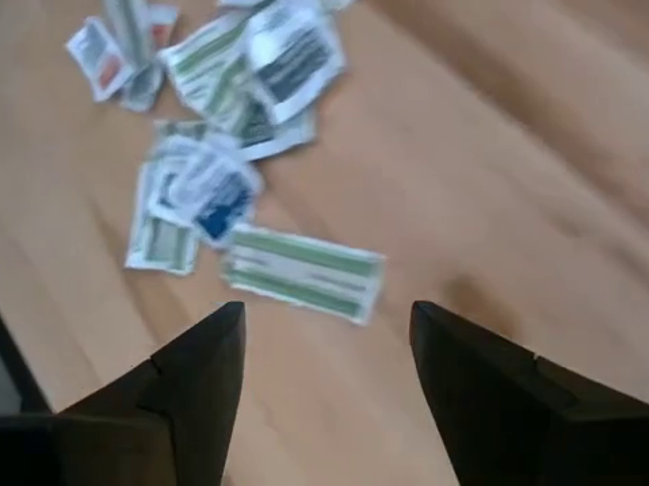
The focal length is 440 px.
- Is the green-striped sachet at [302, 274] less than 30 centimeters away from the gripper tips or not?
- Yes
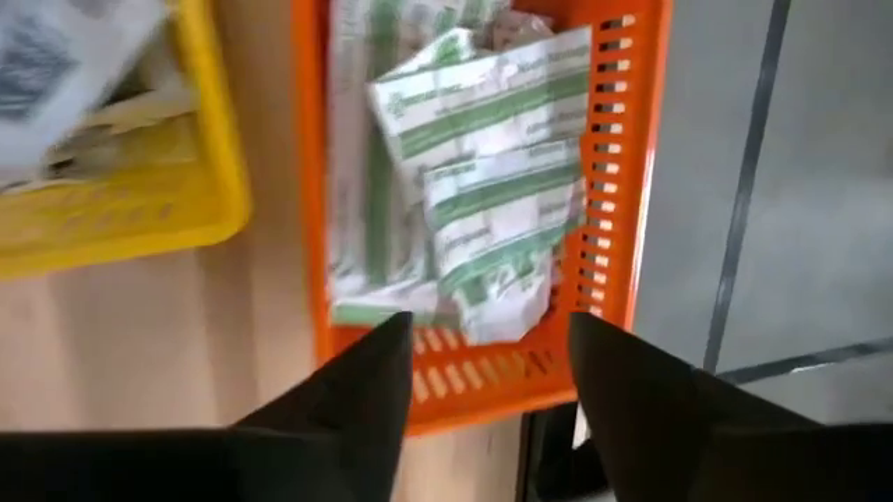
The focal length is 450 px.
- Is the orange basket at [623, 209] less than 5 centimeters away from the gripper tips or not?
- No
